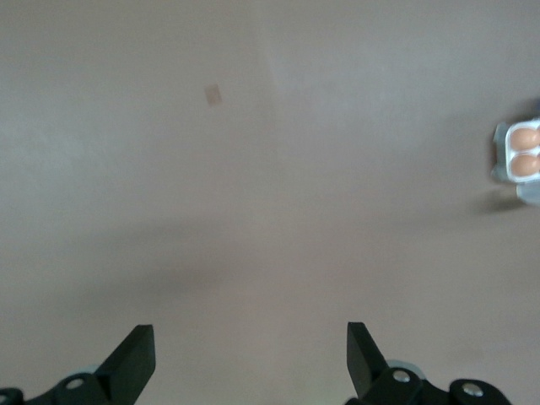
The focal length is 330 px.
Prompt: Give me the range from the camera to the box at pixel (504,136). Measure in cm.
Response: roughly 54.9 centimeters

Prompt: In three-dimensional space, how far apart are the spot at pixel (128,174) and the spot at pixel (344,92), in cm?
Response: roughly 39.4 centimeters

